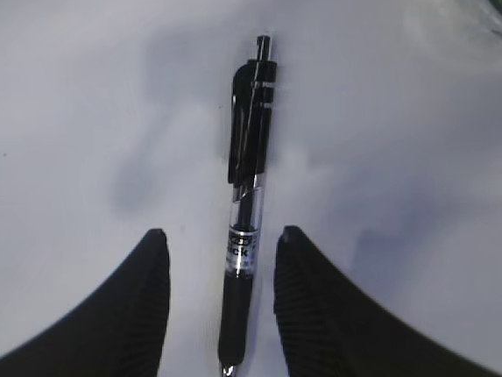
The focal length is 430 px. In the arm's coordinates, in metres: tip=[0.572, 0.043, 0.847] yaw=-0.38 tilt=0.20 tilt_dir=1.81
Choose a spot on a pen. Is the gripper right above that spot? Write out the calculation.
Pen: pixel (248, 220)
Spot straight below the gripper: (231, 184)
Gap right in the picture ≈ 0.007 m
Gap up in the picture ≈ -0.014 m
Picture right, in the arm's axes = (cos(yaw), sin(yaw)) = (cos(-0.38), sin(-0.38)) = (0.929, -0.371)
Picture up, in the arm's axes = (-sin(yaw), cos(yaw)) = (0.371, 0.929)
Move = gap right × picture right + gap up × picture up = 0.007 × (0.929, -0.371) + (-0.014) × (0.371, 0.929) = (0.001, -0.016) m
New position = tip + move = (0.572, 0.043) + (0.001, -0.016) = (0.573, 0.027) m
Length of the move = √(0.001² + (-0.016)²) = 0.016 m
Lined up (within 0.02 m)? 0.016 < 0.02, so yes
